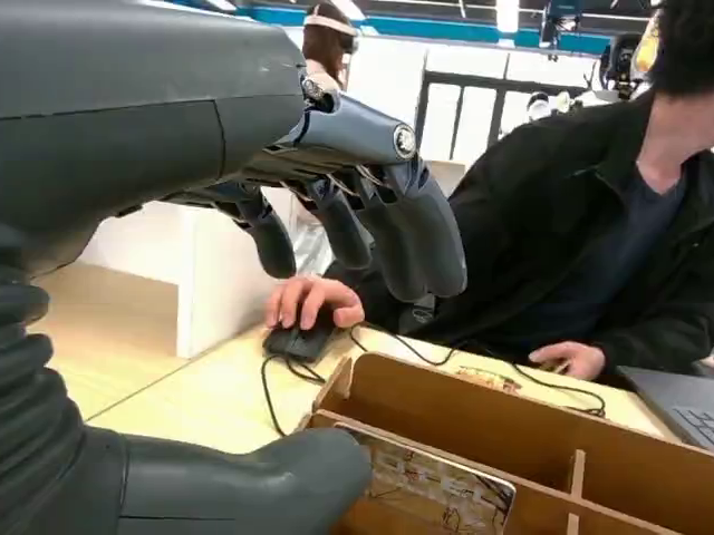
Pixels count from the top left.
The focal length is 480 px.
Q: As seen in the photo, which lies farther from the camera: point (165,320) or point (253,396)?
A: Point (165,320).
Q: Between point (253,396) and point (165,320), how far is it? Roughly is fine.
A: Approx. 19 centimetres.
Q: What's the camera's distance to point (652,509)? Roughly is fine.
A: Approx. 17 centimetres.
